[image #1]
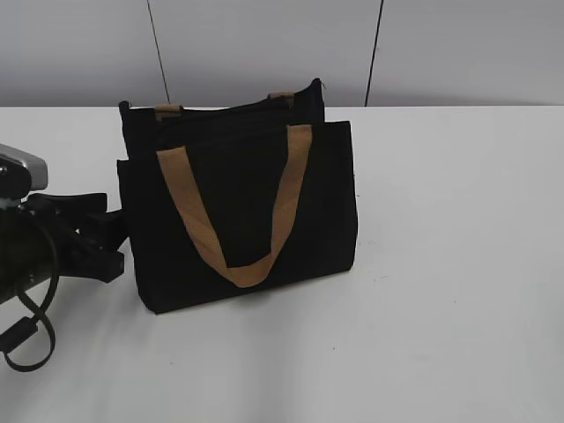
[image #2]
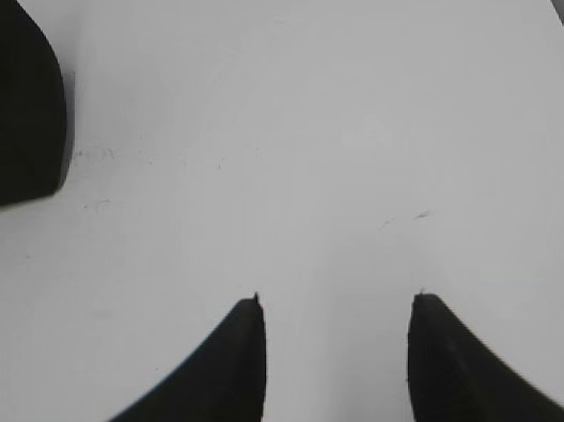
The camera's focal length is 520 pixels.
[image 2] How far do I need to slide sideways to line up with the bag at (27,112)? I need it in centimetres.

22 centimetres to the left

